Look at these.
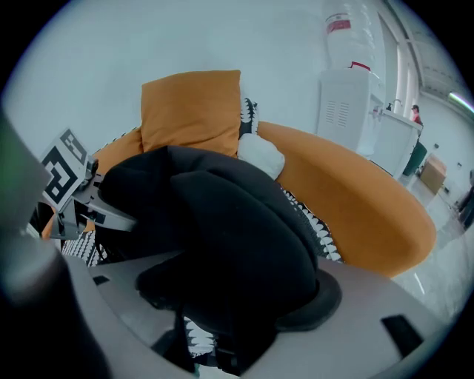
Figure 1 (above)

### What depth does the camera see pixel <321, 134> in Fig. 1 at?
53.4 cm

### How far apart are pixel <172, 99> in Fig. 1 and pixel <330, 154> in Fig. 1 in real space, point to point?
43.4 cm

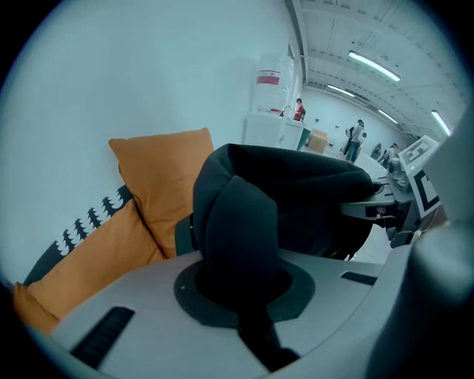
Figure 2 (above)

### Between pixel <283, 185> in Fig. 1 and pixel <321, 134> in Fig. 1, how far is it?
53.3 cm

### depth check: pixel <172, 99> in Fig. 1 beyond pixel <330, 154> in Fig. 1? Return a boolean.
True

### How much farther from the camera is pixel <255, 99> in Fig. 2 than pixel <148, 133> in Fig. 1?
45.6 cm

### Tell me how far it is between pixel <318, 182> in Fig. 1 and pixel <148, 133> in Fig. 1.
48.2 cm

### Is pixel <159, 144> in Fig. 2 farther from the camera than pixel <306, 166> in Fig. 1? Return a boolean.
True

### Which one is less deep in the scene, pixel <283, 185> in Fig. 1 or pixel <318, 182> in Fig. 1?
Pixel <318, 182> in Fig. 1

